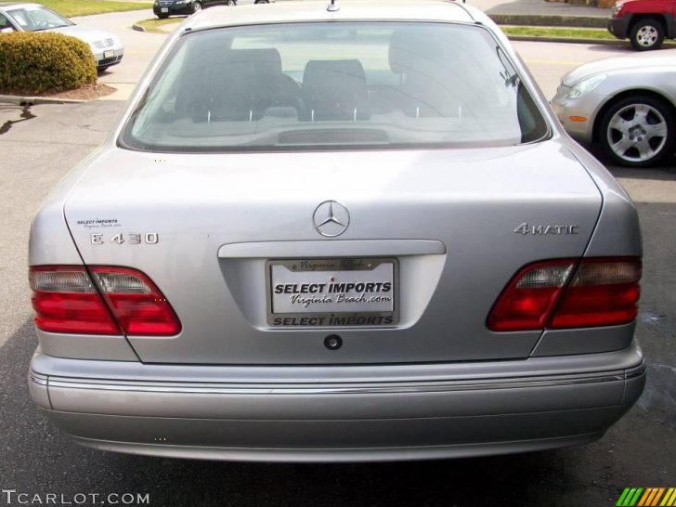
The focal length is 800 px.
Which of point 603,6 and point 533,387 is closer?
point 533,387

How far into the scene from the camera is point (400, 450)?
7.97 ft

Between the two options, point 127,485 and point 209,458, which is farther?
point 127,485

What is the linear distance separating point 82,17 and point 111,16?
1239 mm

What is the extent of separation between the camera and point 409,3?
12.4 ft

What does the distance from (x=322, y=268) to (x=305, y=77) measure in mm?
1230

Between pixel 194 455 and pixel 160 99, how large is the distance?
1.47 metres

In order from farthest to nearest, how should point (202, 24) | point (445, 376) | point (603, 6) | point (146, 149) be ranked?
point (603, 6), point (202, 24), point (146, 149), point (445, 376)

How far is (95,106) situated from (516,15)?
1561 centimetres

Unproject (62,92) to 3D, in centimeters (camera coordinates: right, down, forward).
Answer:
(-440, -257, 1281)

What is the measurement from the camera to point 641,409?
11.7ft

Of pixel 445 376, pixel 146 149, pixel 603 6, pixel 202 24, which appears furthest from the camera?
pixel 603 6

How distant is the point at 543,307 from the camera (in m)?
2.40

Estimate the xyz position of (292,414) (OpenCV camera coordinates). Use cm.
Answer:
(-13, 47, 234)

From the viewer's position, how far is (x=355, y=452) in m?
2.43

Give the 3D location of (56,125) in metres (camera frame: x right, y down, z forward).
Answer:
(-3.71, -1.68, 10.57)

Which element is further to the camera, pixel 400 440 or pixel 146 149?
pixel 146 149

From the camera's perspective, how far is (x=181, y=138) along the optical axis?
295 centimetres

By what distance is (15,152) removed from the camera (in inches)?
354

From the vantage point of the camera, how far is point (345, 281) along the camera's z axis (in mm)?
2324

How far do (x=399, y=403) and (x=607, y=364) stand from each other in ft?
2.17

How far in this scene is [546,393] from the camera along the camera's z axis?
93.3 inches

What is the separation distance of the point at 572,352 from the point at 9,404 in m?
2.54
